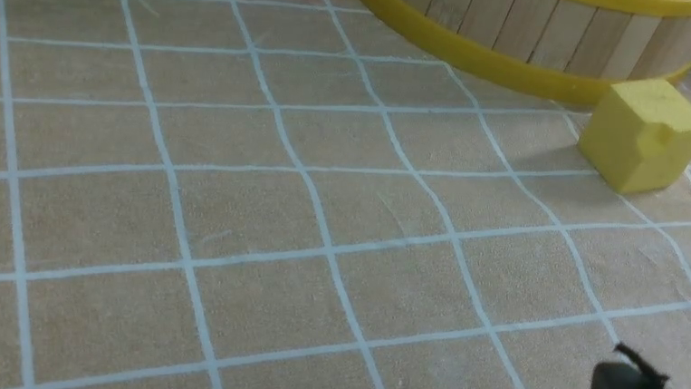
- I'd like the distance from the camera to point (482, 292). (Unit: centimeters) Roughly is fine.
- In camera coordinates, point (482, 292) has a depth of 29 cm.
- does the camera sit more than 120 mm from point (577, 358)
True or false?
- true
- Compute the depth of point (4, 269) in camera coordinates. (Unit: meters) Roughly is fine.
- Relative to the camera, point (4, 269) sits at a depth of 0.24 m.
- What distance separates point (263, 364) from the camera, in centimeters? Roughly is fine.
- Point (263, 364) lies at roughly 24 cm from the camera.
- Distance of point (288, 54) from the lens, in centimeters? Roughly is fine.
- Measured from the camera, point (288, 54) is 36 cm away.
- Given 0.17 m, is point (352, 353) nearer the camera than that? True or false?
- false
